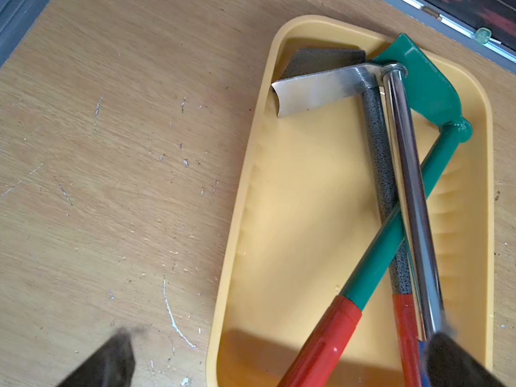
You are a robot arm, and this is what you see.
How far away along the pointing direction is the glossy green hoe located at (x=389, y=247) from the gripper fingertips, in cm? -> 15.3
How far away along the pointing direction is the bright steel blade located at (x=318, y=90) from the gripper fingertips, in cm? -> 26.4
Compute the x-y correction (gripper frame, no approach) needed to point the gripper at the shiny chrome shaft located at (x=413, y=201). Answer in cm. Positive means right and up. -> [12.3, -5.5]
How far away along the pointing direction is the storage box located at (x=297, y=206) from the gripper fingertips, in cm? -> 22.2
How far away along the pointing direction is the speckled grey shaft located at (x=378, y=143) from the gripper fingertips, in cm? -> 23.8
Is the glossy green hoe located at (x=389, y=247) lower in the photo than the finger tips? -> no
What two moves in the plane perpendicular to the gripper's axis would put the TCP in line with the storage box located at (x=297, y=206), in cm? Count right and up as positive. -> [2.9, -9.4]
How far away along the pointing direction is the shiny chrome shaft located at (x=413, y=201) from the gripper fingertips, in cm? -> 16.9
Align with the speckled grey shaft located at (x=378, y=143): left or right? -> right
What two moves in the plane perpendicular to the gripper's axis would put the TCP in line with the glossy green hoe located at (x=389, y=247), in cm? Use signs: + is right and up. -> [10.4, -9.0]
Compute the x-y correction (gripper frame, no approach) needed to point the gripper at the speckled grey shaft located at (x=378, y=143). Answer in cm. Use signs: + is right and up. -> [11.1, -3.2]
